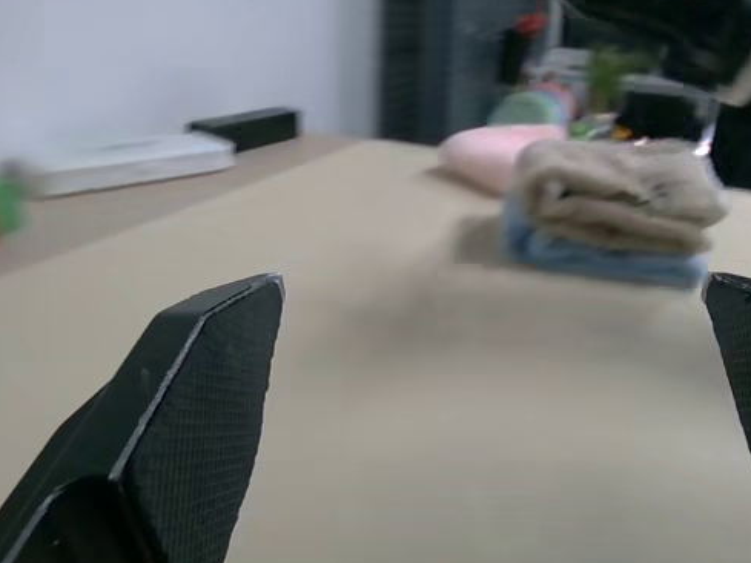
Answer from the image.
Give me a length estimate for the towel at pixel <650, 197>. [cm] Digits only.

15.3

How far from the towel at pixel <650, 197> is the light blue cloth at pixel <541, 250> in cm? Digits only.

9.0

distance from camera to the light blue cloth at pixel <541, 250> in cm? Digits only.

46.6

